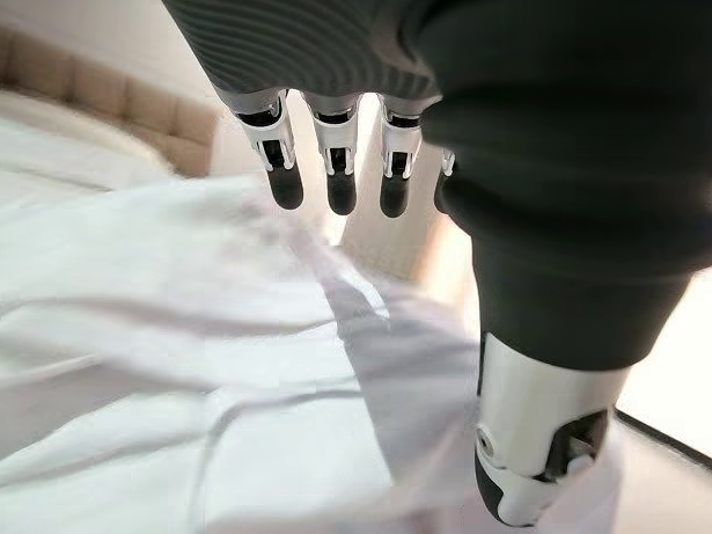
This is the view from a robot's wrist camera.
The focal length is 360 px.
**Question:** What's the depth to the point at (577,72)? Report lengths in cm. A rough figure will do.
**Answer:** It's about 4 cm away.

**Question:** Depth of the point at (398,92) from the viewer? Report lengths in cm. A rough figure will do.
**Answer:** Depth: 8 cm.

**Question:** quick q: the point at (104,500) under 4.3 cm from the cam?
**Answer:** No

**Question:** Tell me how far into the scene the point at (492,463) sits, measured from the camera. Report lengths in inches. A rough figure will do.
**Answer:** 3 in from the camera.

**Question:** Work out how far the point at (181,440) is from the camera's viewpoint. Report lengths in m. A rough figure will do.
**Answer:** Depth: 0.11 m.

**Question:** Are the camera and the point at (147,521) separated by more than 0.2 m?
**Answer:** No

